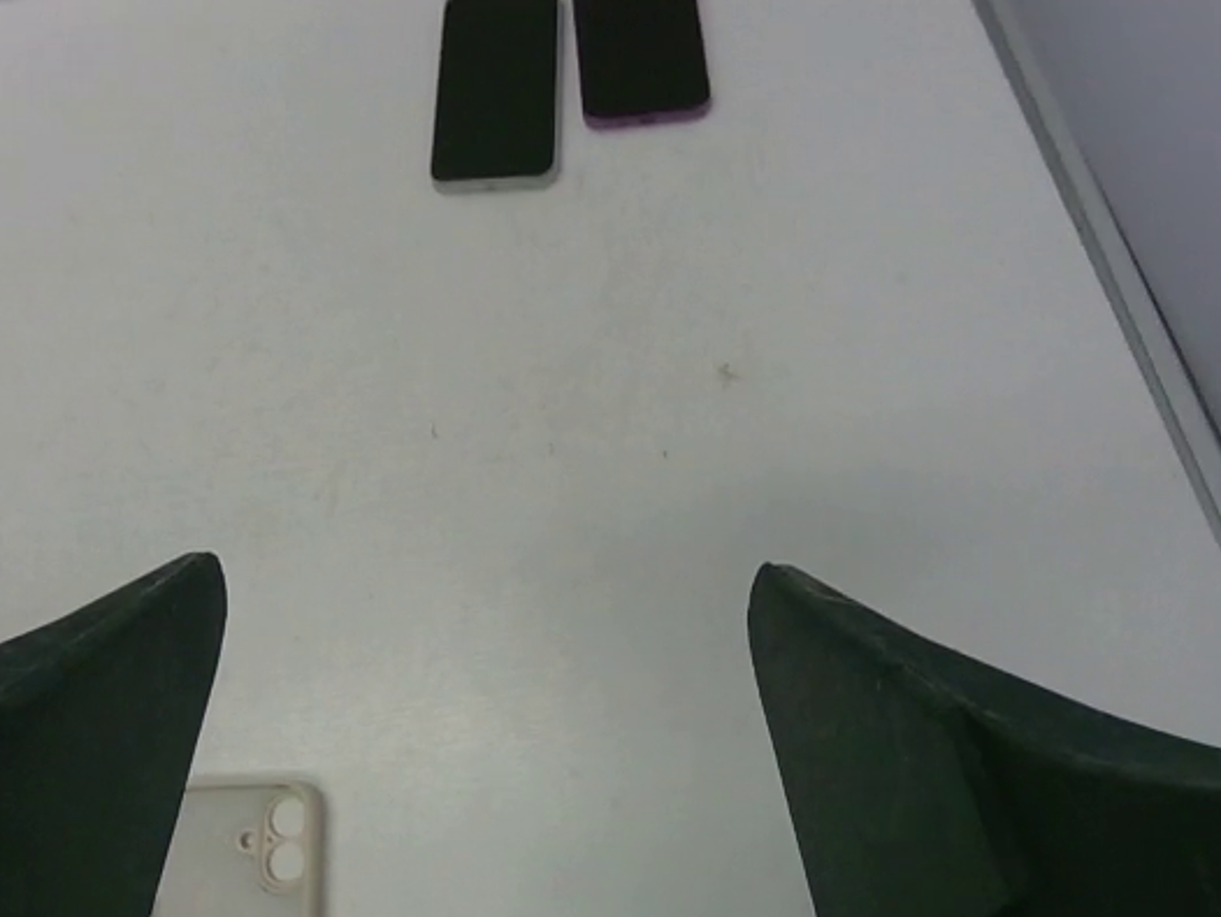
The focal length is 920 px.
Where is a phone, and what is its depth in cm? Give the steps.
Position in the image: (639, 38)
Endpoints: (577, 35), (698, 18)
Size in pixels = √((698 − 577)² + (35 − 18)²) = 122 px
Physical size ≈ 6.9 cm
Depth = focal length × physical size / size in pixels = 920 × 6.9 / 122 = 52.0 cm
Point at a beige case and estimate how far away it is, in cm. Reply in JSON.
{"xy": [237, 915], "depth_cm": 37.3}
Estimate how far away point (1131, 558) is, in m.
0.381
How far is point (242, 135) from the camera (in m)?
0.531
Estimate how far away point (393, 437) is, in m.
0.446
